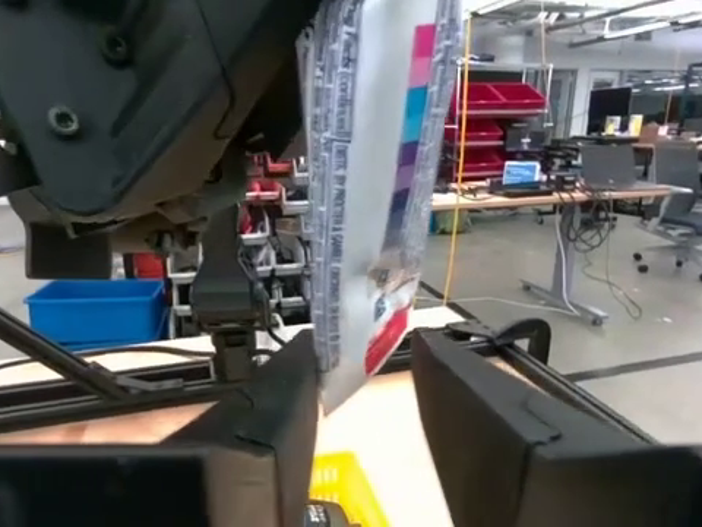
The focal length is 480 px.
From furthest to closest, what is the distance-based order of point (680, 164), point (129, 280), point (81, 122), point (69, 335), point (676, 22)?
point (676, 22) > point (680, 164) > point (129, 280) > point (69, 335) > point (81, 122)

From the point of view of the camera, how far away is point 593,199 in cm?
260.1

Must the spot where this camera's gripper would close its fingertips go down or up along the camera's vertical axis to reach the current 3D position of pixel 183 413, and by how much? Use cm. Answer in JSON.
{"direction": "down", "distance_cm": 15.5}

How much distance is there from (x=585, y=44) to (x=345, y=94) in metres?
5.91

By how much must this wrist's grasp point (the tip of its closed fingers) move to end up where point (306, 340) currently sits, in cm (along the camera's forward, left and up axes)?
(-1.4, 1.2, 0.3)

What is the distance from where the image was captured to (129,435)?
1.614ft

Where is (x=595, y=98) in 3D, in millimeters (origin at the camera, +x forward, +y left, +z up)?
(4788, -2386, 1611)

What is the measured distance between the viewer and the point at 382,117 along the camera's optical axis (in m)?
0.07

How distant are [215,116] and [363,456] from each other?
450 millimetres

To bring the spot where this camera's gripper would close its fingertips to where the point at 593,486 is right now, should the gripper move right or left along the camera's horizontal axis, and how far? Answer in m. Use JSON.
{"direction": "right", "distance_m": 0.021}

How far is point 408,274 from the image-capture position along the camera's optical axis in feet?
0.33

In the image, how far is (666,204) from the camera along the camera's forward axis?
137.86 inches

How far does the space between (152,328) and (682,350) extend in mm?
2622

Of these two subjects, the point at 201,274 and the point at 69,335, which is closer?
the point at 201,274

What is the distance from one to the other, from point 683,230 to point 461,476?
413.5 cm

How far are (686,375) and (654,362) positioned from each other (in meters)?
0.14

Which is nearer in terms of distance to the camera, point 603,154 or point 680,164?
point 603,154

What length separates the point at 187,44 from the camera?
7.3 cm

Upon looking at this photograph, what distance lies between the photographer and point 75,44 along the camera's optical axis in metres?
0.08

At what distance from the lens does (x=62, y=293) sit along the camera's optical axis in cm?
205.6

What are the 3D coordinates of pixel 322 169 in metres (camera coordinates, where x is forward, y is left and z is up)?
(0.074, 0.005, 0.015)

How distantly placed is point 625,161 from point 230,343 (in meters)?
2.97

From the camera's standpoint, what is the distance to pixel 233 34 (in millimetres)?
69

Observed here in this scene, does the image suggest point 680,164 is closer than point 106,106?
No

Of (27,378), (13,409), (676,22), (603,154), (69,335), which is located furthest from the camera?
(676,22)

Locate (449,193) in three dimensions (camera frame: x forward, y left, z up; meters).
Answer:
(2.419, -0.489, 0.349)

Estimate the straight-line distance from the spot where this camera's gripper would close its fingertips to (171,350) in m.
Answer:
0.62
